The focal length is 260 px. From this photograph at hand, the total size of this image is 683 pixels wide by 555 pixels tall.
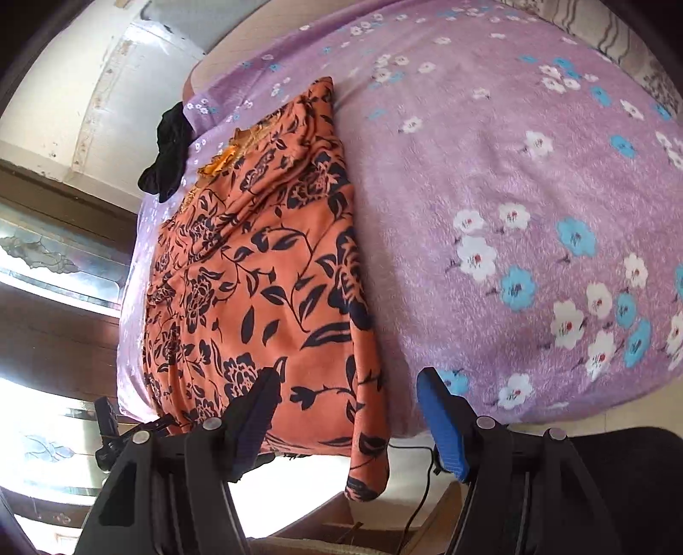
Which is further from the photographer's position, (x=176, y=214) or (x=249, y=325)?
(x=176, y=214)

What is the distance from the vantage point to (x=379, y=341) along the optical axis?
0.532ft

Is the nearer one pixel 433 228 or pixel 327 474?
pixel 433 228

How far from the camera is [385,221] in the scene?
179 millimetres

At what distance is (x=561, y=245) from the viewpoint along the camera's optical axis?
10.8cm

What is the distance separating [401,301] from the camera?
15.9cm

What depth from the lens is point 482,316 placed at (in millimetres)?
131

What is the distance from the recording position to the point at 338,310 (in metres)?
0.18

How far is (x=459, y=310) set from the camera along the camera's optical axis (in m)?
0.14

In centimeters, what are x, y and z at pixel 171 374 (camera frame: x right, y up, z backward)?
(-24.1, -10.2, -29.3)

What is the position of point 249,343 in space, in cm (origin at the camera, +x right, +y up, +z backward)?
(-8.5, -3.7, -21.6)

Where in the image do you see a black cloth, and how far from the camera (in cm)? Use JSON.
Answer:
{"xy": [168, 157], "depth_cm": 56.9}

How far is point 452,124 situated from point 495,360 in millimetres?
183

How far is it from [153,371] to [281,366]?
0.34 meters

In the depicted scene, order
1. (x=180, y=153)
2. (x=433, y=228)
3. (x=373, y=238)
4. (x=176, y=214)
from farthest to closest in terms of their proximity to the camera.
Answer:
(x=180, y=153) > (x=176, y=214) > (x=373, y=238) > (x=433, y=228)

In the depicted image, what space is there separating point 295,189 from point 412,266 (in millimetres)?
148

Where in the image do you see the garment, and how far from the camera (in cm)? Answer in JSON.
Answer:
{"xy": [264, 277], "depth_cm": 22.6}

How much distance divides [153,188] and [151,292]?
47.3 centimetres

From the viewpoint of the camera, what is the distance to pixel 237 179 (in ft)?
1.03
